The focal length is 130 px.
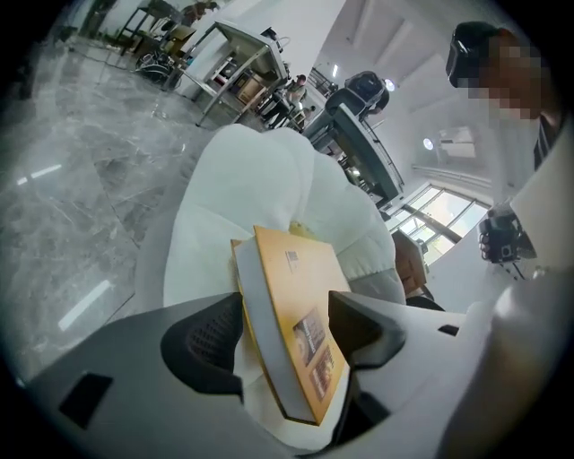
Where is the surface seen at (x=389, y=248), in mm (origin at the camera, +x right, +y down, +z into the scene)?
(500, 113, 559)

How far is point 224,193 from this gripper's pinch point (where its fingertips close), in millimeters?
142

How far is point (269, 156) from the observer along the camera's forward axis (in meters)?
0.229

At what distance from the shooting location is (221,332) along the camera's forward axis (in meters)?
0.064

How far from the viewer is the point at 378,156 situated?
0.738 metres

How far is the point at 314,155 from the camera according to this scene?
450 millimetres

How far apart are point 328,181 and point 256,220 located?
40.9 centimetres

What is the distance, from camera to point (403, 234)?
118.3cm

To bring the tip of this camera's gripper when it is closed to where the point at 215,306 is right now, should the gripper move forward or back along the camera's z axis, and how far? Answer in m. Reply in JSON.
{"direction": "back", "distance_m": 0.045}

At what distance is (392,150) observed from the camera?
5610 millimetres

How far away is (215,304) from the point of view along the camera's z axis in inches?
2.58

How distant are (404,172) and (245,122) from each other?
347.61 inches

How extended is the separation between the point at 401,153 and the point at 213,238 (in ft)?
30.039

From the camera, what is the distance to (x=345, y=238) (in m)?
0.552

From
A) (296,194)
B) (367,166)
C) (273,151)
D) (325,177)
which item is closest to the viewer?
(273,151)

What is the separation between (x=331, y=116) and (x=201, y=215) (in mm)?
967

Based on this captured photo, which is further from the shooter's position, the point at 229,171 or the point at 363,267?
the point at 363,267

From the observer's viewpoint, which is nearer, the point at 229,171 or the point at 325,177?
the point at 229,171

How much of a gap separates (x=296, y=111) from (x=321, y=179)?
2.867m

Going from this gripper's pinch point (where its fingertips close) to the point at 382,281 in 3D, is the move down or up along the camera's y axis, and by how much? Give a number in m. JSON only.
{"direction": "down", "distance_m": 0.186}

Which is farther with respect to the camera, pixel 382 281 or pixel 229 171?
pixel 382 281

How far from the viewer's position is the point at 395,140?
5239 mm

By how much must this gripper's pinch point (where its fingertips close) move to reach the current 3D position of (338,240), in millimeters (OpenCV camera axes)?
(213, 11, 440)

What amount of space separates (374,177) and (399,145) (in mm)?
8034

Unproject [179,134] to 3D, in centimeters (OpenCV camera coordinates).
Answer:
(-64.1, -55.2, 59.4)

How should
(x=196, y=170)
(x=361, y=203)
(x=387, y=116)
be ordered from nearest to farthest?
(x=196, y=170) → (x=361, y=203) → (x=387, y=116)

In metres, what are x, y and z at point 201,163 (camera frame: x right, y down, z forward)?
(-0.116, -0.085, 0.158)
